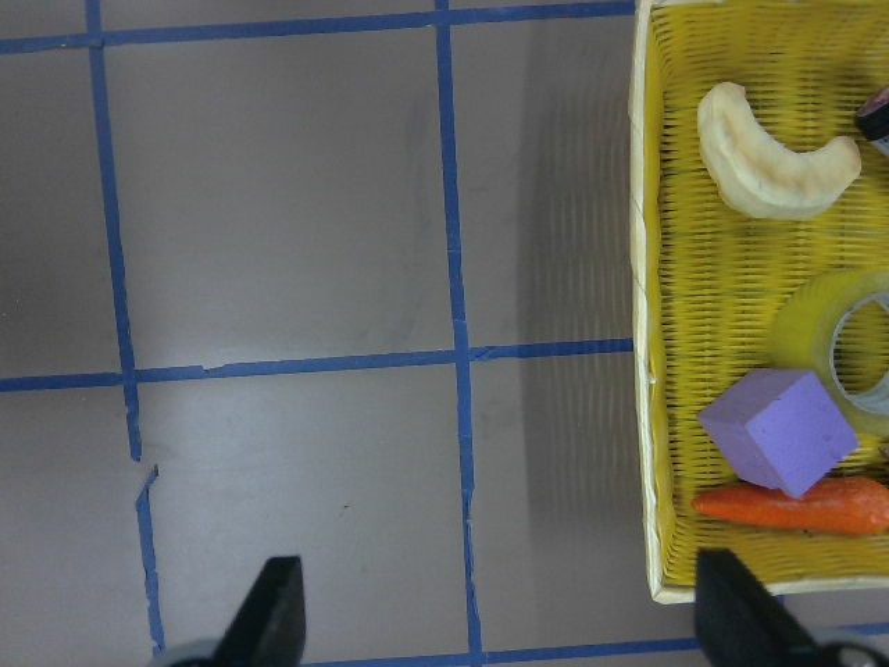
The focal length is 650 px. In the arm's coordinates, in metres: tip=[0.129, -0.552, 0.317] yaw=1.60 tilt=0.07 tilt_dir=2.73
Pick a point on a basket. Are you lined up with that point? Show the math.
Basket: pixel (714, 270)
Spot straight below the gripper: (455, 395)
Error right in the picture ≈ 0.188 m
Error up in the picture ≈ 0.089 m
Picture right, in the arm's axes = (cos(yaw), sin(yaw)) = (cos(1.60), sin(1.60)) = (-0.029, 1.000)
Picture up, in the arm's axes = (-sin(yaw), cos(yaw)) = (-1.000, -0.029)
Move = error right · picture right + error up · picture up = 0.188 · (-0.029, 1.000) + 0.089 · (-1.000, -0.029) = (-0.094, 0.185) m
Target = tip + move = (0.129, -0.552) + (-0.094, 0.185) = (0.035, -0.367) m
Distance to move = √((-0.094)² + 0.185²) = 0.208 m
Lined up (within 0.02 m)? 0.208 ≥ 0.02, so no
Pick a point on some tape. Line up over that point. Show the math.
Tape: pixel (807, 327)
Spot straight below the gripper: (455, 395)
Error right in the picture ≈ 0.235 m
Error up in the picture ≈ 0.047 m
Picture right, in the arm's axes = (cos(yaw), sin(yaw)) = (cos(1.60), sin(1.60)) = (-0.029, 1.000)
Picture up, in the arm's axes = (-sin(yaw), cos(yaw)) = (-1.000, -0.029)
Move = error right · picture right + error up · picture up = 0.235 · (-0.029, 1.000) + 0.047 · (-1.000, -0.029) = (-0.054, 0.234) m
Target = tip + move = (0.129, -0.552) + (-0.054, 0.234) = (0.075, -0.318) m
Distance to move = √((-0.054)² + 0.234²) = 0.240 m
Lined up already (within 0.02 m)? 0.240 ≥ 0.02, so no
